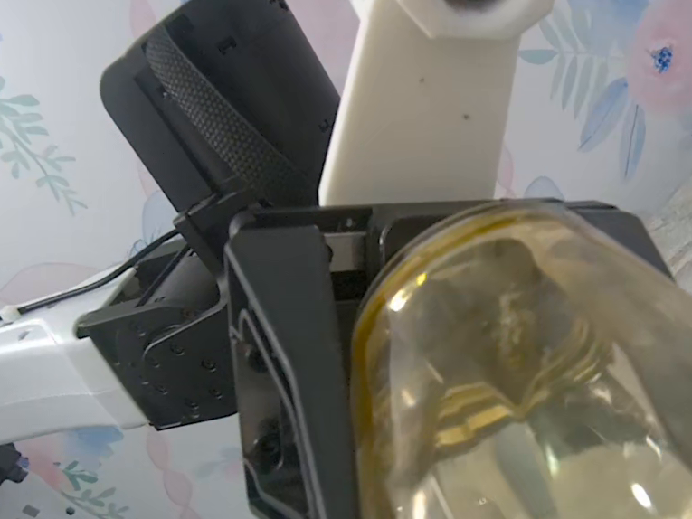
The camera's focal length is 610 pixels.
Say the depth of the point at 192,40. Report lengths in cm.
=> 20.7
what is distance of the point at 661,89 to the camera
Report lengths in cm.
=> 69.5
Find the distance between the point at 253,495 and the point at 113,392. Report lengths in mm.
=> 170
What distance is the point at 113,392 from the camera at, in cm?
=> 27.7
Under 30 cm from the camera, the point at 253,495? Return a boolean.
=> true
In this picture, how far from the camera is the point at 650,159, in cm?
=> 70.8
